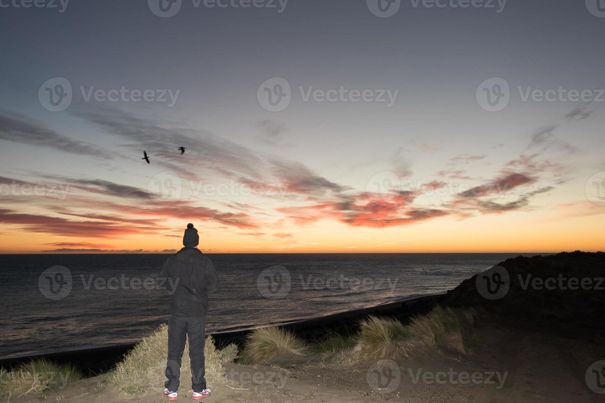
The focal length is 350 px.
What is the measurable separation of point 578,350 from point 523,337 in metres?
1.91

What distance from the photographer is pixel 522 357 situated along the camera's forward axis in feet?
33.7

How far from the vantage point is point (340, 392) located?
21.3ft

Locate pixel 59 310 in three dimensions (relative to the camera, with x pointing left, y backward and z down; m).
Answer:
(22.95, -33.00, 10.28)

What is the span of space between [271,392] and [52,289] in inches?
2309

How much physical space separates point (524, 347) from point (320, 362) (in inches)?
289

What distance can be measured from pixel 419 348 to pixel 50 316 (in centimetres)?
3254

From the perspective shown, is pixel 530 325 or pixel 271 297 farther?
pixel 271 297

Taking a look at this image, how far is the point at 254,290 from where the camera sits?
50000mm

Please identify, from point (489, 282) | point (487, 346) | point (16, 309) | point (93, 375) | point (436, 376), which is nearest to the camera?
point (436, 376)

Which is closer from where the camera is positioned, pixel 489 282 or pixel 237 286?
pixel 489 282

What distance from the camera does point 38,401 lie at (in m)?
5.71

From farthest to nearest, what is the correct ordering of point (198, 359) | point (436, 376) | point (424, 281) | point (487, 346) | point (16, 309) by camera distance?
point (424, 281) → point (16, 309) → point (487, 346) → point (436, 376) → point (198, 359)

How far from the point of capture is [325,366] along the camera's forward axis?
850cm

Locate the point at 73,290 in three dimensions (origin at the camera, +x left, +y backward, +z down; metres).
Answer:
(32.86, -50.12, 12.72)

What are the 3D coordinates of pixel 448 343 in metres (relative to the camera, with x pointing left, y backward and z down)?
(-4.33, -10.37, 4.21)

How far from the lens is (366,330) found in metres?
9.66

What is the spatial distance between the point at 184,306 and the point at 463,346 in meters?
8.67

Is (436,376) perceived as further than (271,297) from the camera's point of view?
No

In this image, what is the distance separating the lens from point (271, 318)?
2909cm

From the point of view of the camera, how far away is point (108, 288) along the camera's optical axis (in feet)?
175

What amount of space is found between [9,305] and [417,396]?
147 ft

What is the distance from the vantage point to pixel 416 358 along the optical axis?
8.88m
